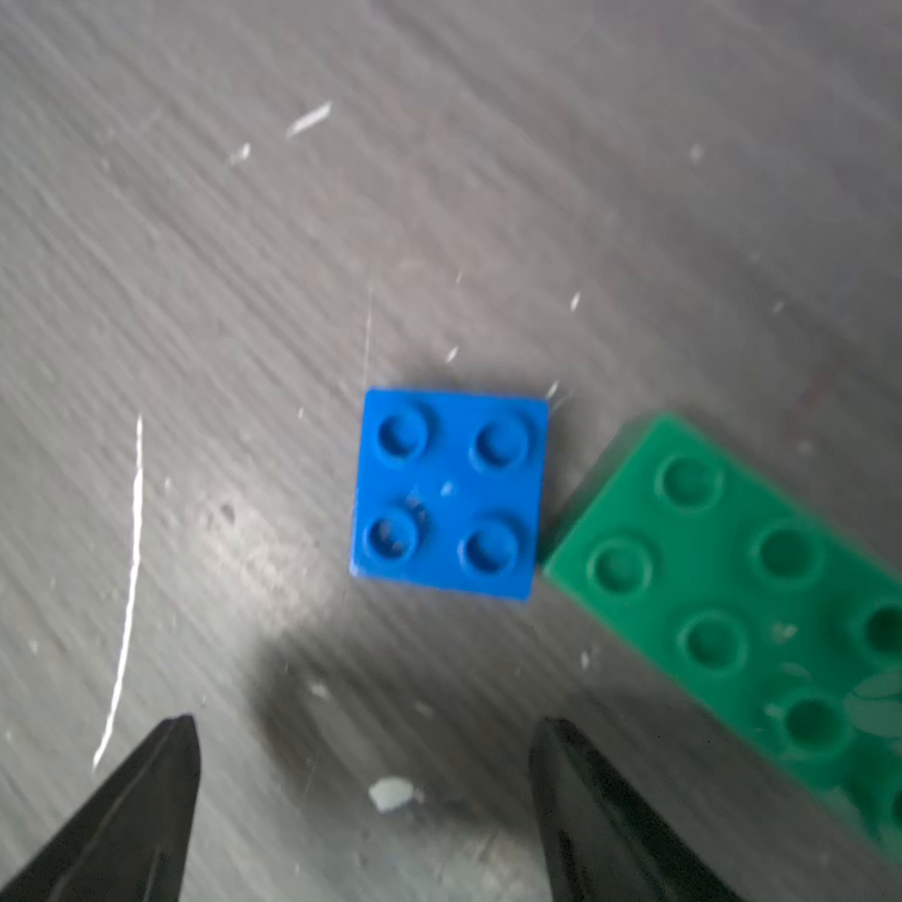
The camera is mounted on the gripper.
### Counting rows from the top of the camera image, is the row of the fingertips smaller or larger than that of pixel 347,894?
The row number is smaller for the fingertips.

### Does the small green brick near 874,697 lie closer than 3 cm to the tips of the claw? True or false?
false

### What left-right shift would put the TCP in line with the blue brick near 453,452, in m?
0.012 m to the right.

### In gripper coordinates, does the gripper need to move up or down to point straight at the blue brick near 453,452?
It's up.

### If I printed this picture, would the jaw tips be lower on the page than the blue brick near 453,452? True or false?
True.

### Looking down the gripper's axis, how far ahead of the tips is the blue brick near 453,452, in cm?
About 1.2 cm, forward only.

